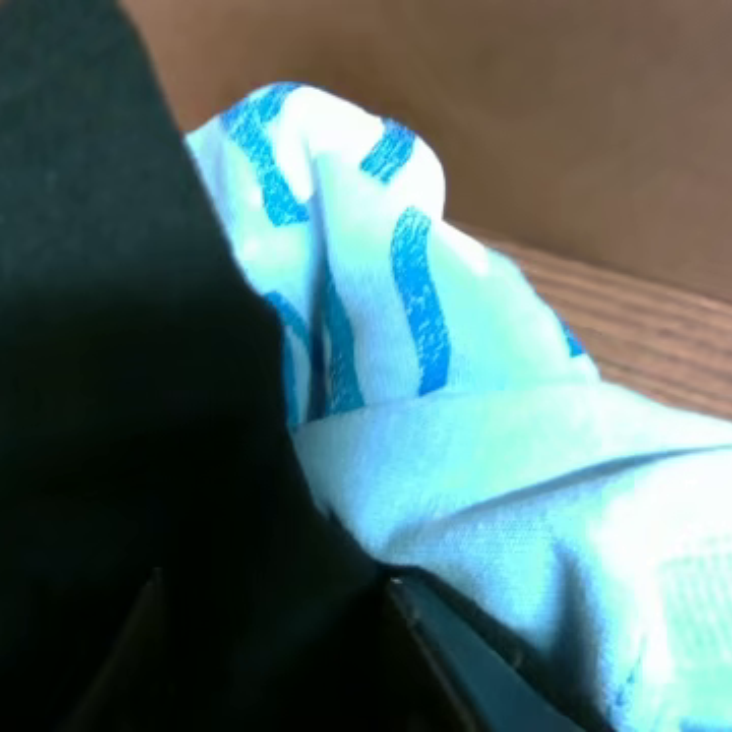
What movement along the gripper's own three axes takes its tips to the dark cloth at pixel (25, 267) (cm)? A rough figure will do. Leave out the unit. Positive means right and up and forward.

[-4, 4, 2]

